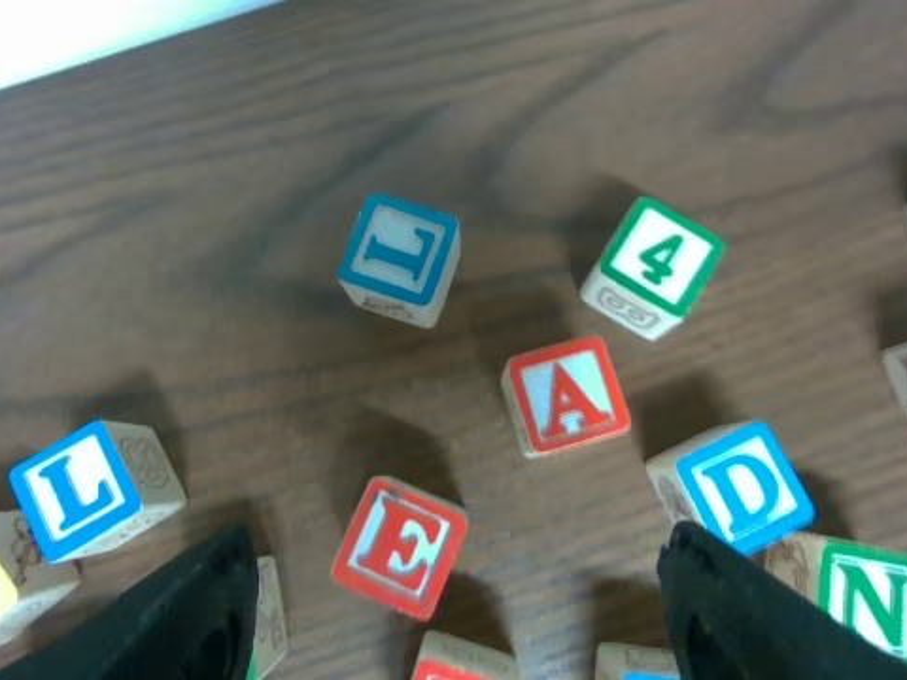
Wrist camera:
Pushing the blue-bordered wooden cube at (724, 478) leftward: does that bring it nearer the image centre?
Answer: Yes.
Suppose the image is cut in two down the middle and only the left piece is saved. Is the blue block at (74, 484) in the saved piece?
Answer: Yes.
